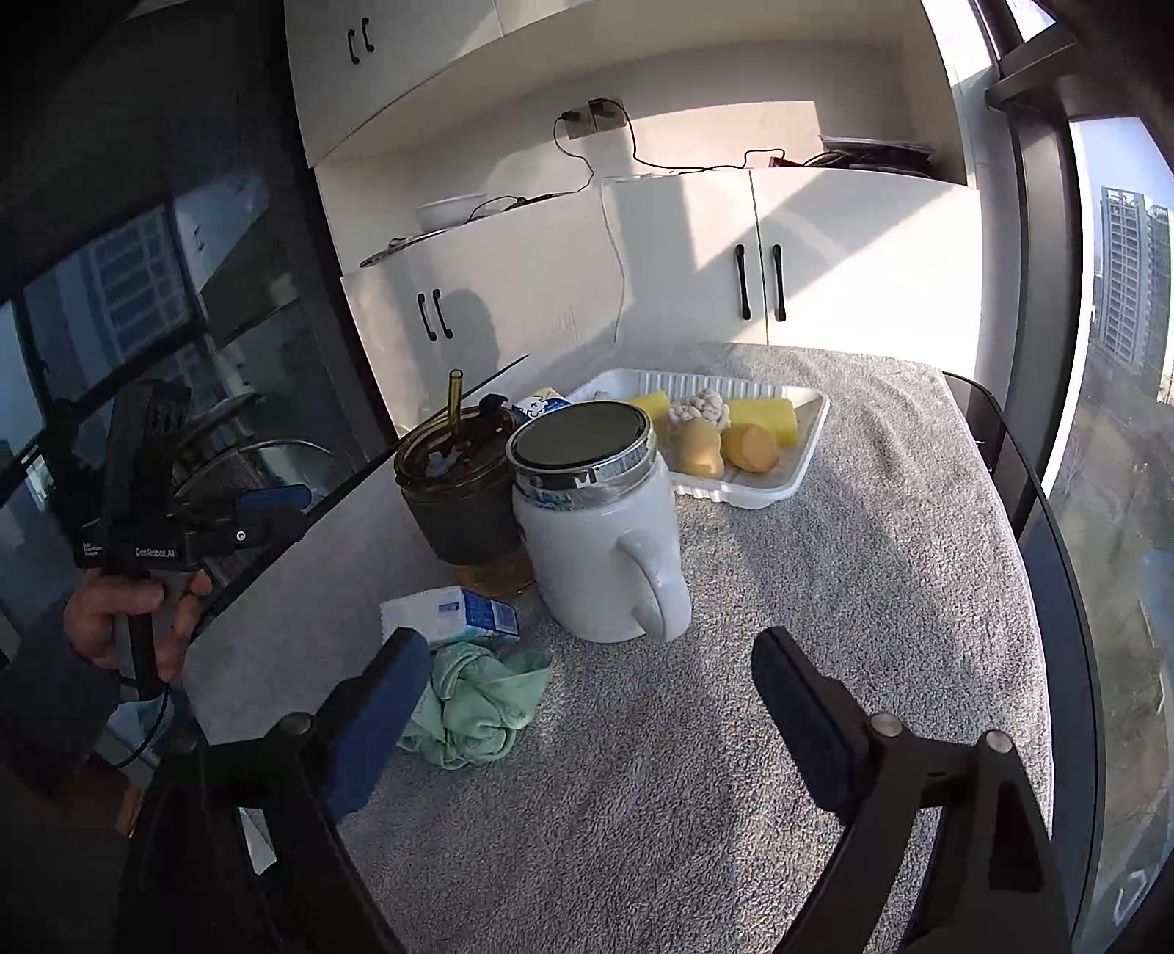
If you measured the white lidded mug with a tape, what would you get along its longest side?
13.9cm
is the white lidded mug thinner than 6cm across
nope
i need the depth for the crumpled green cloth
19.2cm
